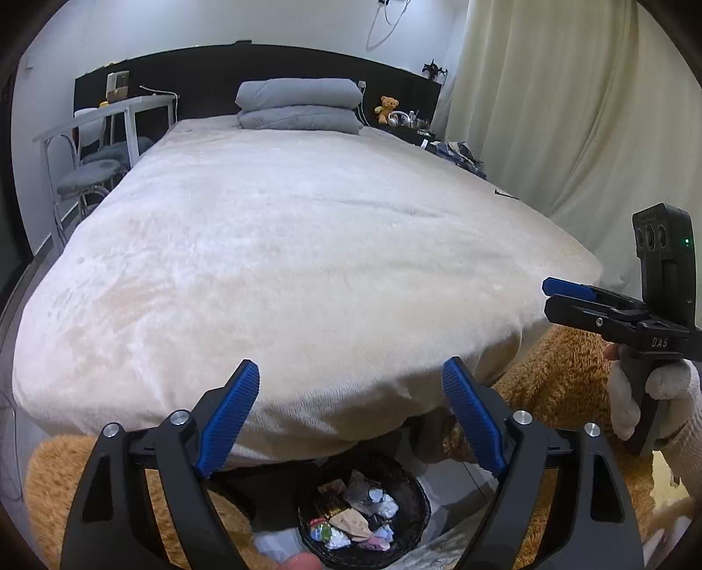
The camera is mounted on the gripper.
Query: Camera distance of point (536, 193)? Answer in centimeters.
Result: About 125.1 centimeters
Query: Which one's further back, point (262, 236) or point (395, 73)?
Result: Point (395, 73)
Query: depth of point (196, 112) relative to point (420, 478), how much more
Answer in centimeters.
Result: About 78.1 centimeters
